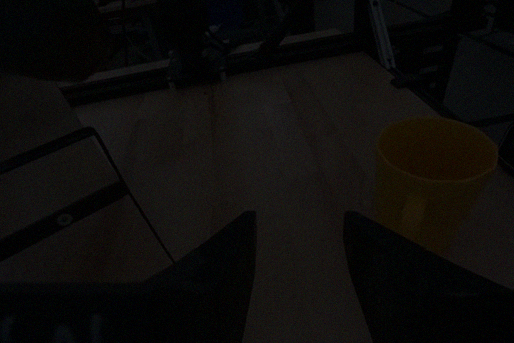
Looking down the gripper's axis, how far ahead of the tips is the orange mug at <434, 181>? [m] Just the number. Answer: 0.10
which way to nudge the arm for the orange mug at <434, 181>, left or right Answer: right
